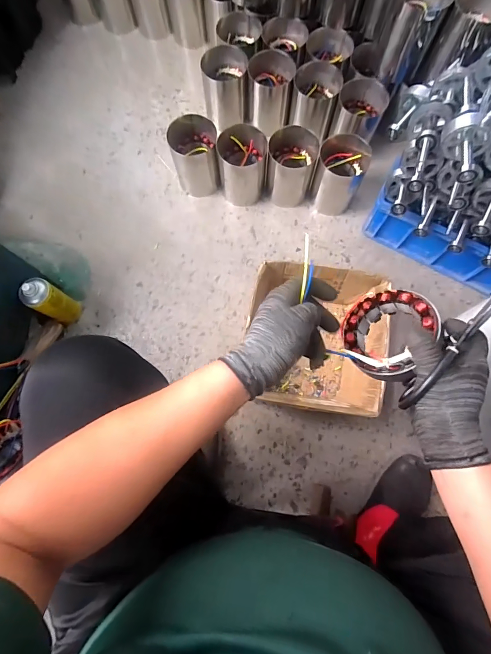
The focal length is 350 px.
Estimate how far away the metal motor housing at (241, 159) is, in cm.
90.1
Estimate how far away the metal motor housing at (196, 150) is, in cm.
91.4
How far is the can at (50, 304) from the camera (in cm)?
80.7
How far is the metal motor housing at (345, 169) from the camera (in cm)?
87.2
